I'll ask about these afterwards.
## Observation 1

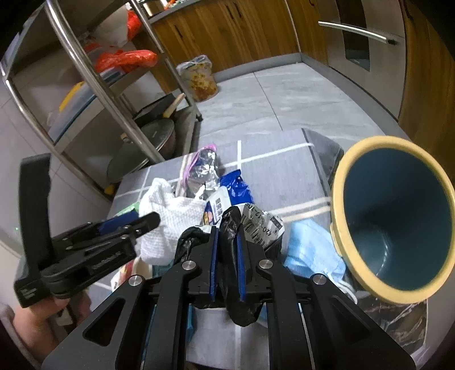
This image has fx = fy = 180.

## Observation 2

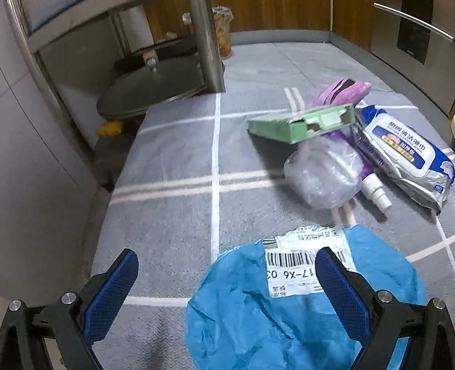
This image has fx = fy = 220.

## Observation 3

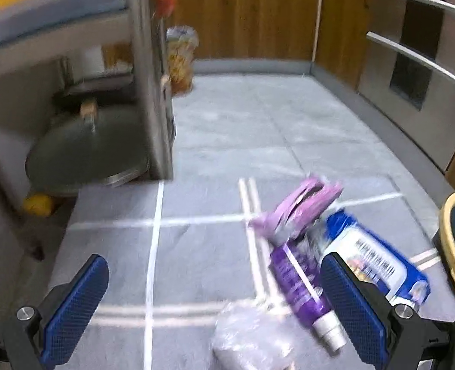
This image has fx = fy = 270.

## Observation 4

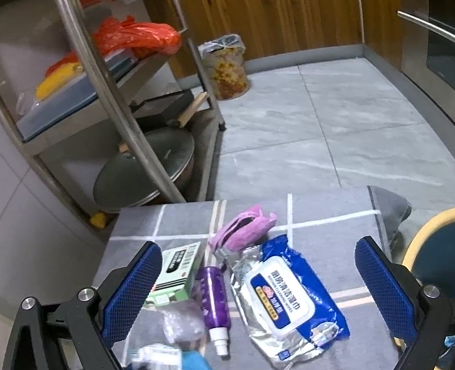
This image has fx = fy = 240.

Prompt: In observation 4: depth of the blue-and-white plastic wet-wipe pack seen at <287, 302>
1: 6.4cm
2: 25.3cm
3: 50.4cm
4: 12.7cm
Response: 2

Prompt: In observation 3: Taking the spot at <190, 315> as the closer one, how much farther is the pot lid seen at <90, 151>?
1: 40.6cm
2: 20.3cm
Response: 2

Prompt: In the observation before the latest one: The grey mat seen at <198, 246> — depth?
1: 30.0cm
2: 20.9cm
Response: 1

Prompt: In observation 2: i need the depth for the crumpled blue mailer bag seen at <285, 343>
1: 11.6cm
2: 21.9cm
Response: 1

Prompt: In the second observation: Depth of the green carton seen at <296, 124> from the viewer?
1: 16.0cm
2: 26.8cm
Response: 1

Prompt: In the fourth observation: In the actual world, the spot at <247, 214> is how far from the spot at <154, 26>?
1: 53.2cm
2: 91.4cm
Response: 1

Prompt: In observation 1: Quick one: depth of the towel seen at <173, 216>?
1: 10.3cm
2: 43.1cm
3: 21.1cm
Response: 3

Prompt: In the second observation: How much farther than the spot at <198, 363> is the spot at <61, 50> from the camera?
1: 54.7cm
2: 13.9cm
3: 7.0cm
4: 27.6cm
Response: 4

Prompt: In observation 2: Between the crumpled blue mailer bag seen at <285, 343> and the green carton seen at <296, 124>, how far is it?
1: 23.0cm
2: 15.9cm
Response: 2

